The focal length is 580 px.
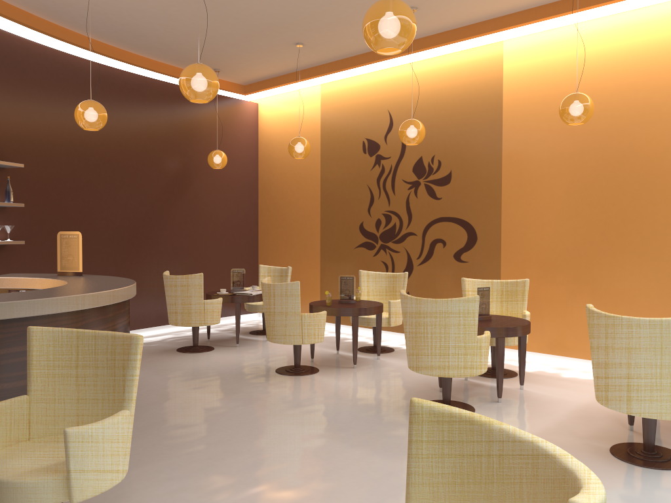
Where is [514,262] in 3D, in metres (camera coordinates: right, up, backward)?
(2.18, -0.13, -7.07)

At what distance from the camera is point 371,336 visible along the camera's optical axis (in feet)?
27.9

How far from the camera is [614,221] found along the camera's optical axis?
20.6ft

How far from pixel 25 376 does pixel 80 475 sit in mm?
1301

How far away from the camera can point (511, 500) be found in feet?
4.85

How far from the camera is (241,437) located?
168 inches

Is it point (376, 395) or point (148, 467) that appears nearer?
point (148, 467)

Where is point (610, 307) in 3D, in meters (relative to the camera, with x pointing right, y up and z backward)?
(3.00, -0.61, -6.33)

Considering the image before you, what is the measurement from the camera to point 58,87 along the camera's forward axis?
731 centimetres

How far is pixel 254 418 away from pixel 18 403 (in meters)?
2.14

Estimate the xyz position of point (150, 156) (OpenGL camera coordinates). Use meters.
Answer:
(-2.74, 1.40, -8.59)

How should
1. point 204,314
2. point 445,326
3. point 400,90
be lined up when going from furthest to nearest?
1. point 400,90
2. point 204,314
3. point 445,326

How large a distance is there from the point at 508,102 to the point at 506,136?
1.35 feet

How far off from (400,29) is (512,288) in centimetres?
411

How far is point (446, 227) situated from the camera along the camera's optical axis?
7.70 m

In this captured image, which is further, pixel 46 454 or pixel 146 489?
pixel 146 489

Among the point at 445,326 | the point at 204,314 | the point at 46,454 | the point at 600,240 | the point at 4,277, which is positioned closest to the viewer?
the point at 46,454

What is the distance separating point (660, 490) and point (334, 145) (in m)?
6.68

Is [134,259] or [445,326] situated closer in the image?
[445,326]

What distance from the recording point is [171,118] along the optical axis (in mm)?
8878

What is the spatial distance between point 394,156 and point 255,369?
3656 millimetres

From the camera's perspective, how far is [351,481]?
3519mm

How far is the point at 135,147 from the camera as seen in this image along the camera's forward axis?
8.38 metres
